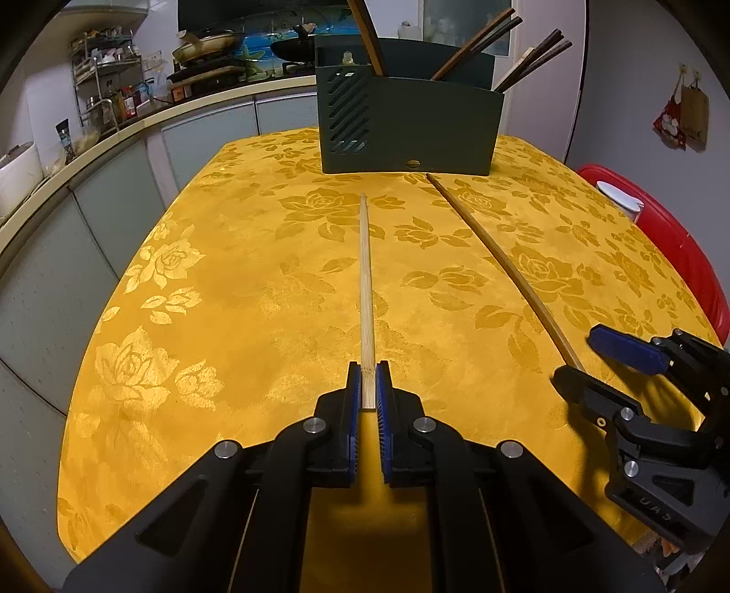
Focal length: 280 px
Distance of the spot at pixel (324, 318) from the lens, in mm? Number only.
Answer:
156
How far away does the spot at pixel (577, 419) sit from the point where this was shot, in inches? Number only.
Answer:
4.2
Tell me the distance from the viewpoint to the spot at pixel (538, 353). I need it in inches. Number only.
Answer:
5.4
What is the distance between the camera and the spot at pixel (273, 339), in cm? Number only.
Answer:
14.6
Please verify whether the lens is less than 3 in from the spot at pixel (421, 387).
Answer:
no
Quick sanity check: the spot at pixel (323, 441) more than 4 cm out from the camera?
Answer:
yes
